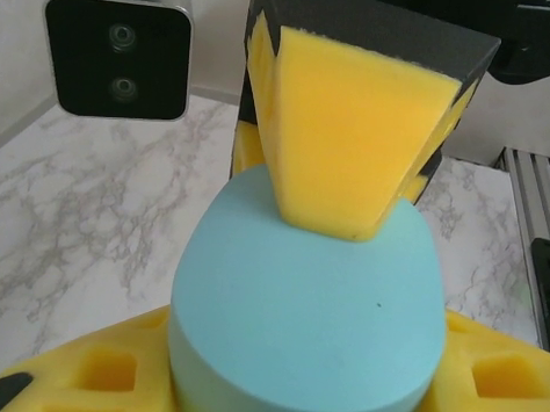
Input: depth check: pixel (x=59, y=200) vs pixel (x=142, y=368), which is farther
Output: Pixel (x=59, y=200).
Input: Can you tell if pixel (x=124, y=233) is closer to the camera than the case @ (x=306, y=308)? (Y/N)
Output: N.
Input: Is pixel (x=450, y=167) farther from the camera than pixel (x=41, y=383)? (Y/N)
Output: Y.
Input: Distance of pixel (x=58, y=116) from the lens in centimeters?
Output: 68.1 centimetres.
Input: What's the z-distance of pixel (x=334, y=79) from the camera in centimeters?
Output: 7.5 centimetres.
